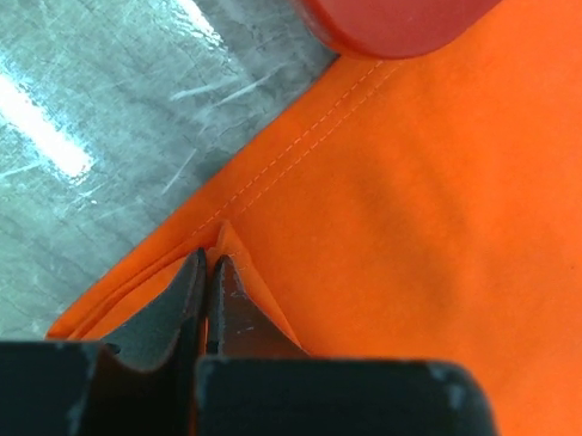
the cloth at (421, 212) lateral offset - 80mm to the right
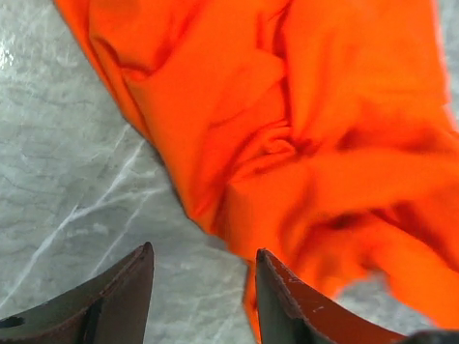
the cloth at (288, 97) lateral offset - 44mm to the right
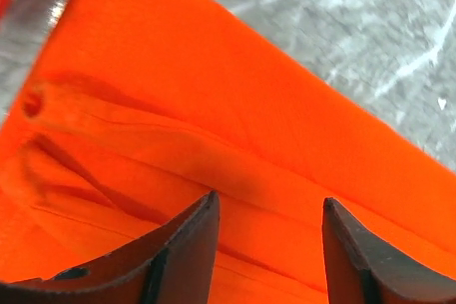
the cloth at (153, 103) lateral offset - 66mm to the left
